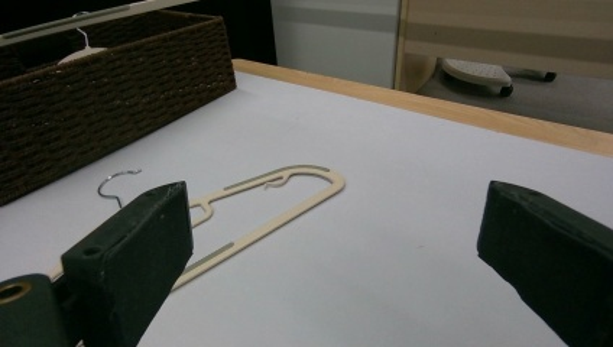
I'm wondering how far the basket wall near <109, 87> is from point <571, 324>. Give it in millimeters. That's roughly 474 mm.
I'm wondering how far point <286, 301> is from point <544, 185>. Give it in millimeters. That's roughly 275 mm.
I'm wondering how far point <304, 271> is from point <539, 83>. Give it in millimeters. That's roughly 2084 mm.
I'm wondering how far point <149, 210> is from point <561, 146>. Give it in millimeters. That's roughly 476 mm.
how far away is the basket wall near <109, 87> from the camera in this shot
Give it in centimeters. It's roughly 39.8 cm from the lens.
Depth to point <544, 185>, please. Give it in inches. Estimated at 12.2 in.
